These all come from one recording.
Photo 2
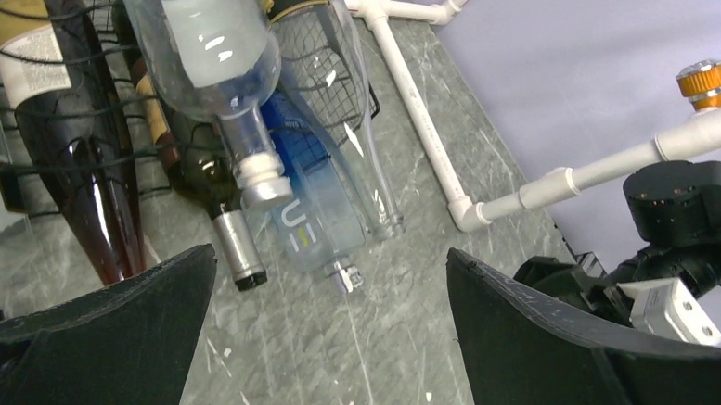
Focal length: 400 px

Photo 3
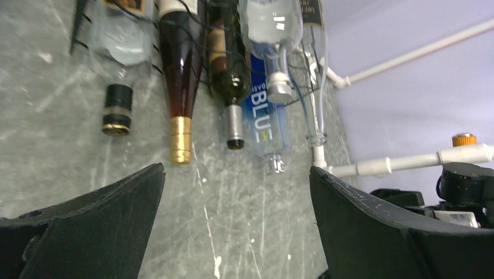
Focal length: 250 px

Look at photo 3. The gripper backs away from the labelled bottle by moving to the right.
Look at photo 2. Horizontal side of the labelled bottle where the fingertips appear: right
